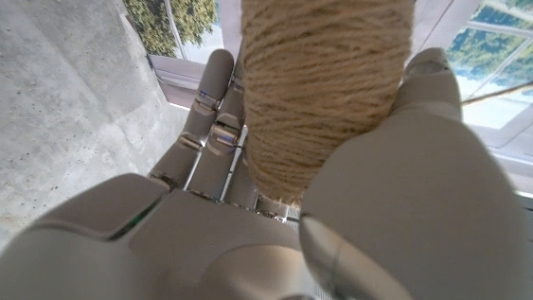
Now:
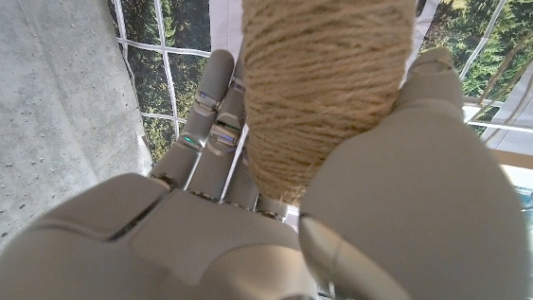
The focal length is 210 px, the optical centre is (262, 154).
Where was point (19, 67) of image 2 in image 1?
out of view
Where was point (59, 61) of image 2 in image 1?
out of view
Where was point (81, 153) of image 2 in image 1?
[38, 32]
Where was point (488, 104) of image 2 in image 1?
out of view
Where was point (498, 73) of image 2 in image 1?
out of view
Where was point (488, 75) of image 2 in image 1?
out of view
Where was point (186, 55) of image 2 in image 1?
out of view
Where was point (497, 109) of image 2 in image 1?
out of view
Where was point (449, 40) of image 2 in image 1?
out of view
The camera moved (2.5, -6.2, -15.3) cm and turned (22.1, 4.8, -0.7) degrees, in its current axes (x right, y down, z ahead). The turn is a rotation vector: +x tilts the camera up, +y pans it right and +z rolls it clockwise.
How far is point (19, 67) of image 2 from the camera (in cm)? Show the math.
Match in image 1: out of view, so can't triangulate
Estimated depth: about 42.7 cm
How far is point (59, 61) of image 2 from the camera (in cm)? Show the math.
Match in image 1: out of view, so can't triangulate
Estimated depth: about 49.6 cm
